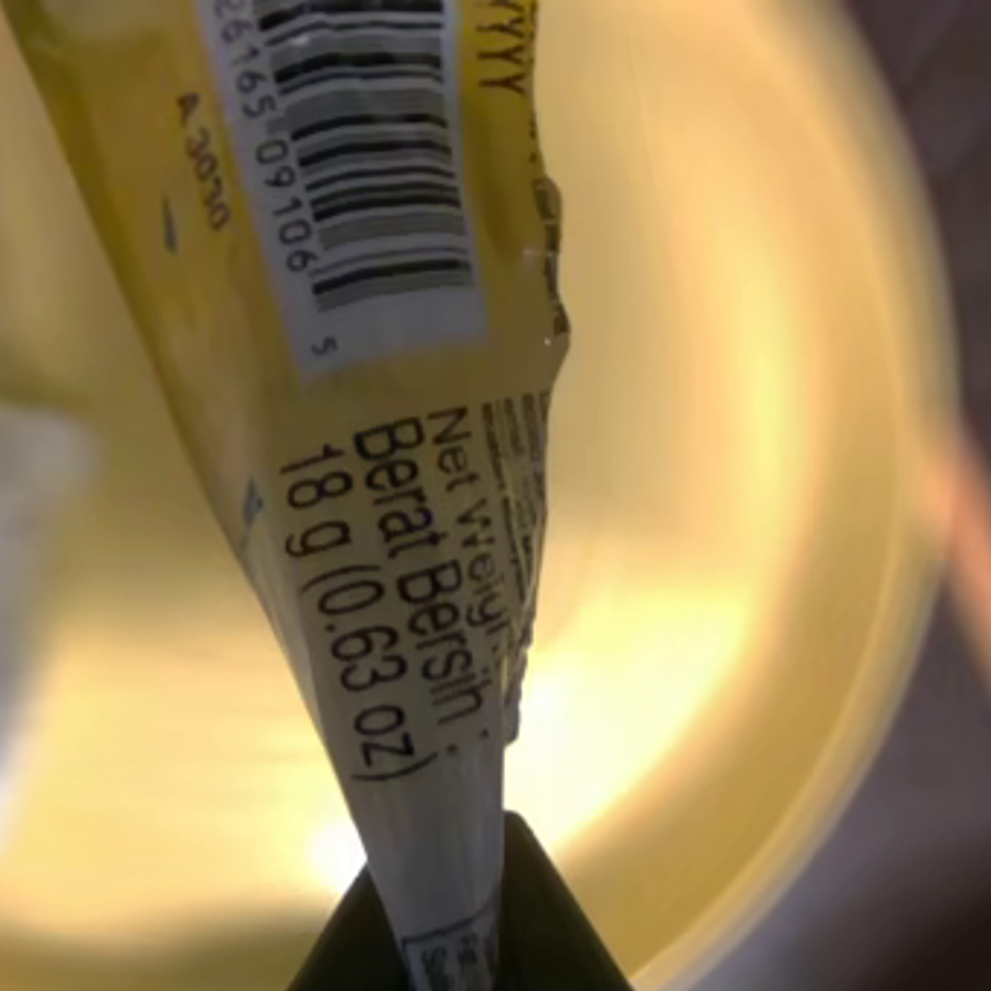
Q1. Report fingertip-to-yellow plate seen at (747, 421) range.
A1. around 0.077m

